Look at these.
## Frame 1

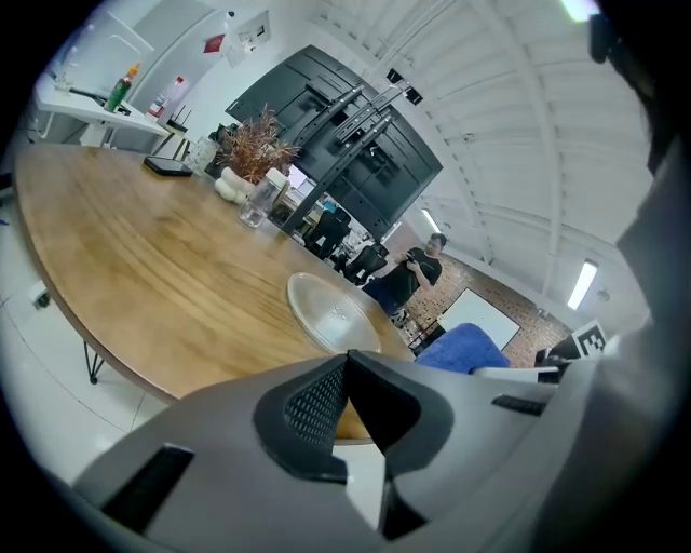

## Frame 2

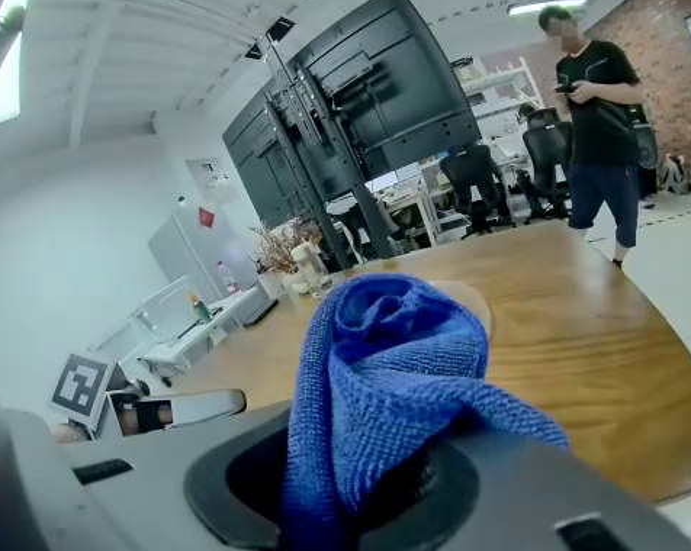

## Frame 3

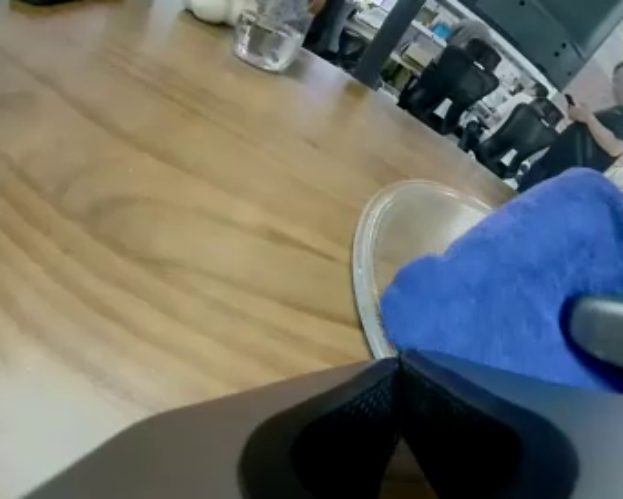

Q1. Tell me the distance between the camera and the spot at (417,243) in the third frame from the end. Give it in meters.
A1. roughly 4.0 meters

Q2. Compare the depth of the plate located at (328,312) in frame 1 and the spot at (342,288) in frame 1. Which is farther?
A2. the spot at (342,288) in frame 1

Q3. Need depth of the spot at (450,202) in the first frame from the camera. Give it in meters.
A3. roughly 2.9 meters

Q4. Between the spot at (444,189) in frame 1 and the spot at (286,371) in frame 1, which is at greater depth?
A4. the spot at (444,189) in frame 1

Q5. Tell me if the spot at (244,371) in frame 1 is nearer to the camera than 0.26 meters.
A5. yes

